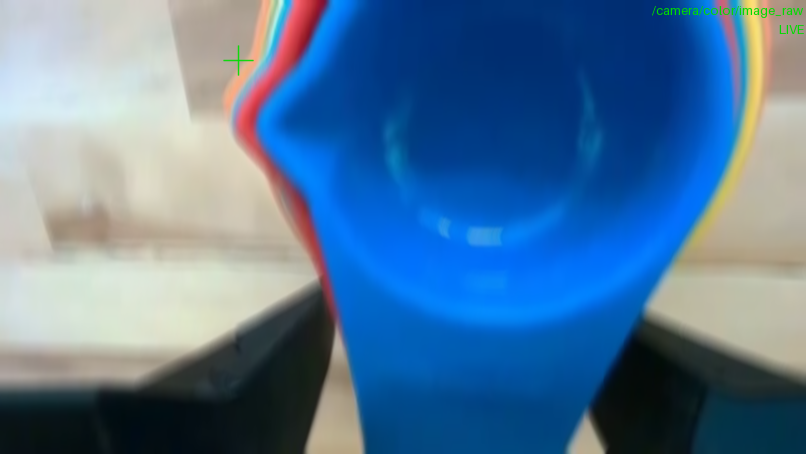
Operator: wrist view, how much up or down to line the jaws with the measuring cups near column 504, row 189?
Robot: Up: 34mm.
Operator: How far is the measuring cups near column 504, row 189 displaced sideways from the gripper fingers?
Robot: Right: 9mm.
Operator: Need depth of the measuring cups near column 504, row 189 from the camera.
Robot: Approx. 82mm.
